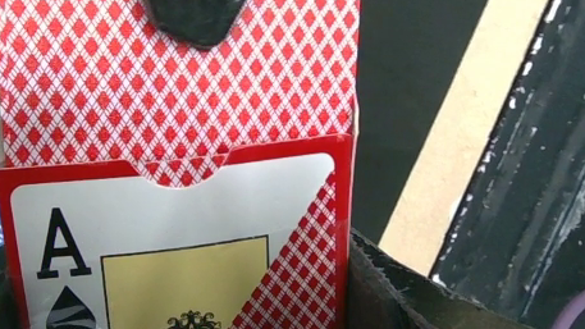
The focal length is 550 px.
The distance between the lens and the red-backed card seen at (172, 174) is 10cm.
